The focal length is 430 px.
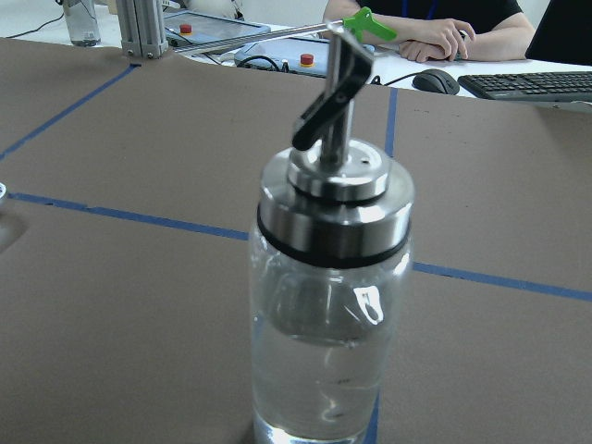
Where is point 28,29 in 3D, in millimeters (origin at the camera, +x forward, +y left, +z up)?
(1133, 716, 511)

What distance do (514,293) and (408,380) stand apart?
5.02 inches

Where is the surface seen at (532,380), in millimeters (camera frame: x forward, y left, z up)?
(274, -151, -103)

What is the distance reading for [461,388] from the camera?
26.6cm

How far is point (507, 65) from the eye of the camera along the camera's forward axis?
112.8 cm

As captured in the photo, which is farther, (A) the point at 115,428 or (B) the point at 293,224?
(A) the point at 115,428

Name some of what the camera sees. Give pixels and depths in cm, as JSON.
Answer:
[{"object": "sauce", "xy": [315, 380], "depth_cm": 16.1}]

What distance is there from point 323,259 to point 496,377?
208 mm

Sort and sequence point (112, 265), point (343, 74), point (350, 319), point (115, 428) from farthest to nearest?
point (112, 265), point (115, 428), point (350, 319), point (343, 74)

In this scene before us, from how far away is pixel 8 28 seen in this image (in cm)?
112.9

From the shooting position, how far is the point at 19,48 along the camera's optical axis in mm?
701

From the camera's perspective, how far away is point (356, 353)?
0.154 metres

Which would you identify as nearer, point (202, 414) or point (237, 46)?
point (202, 414)

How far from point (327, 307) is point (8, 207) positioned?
1.181 feet

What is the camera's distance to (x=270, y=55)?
0.975m

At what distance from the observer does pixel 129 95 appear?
0.580 meters

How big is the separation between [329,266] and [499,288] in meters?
0.259

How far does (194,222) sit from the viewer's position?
0.378 m
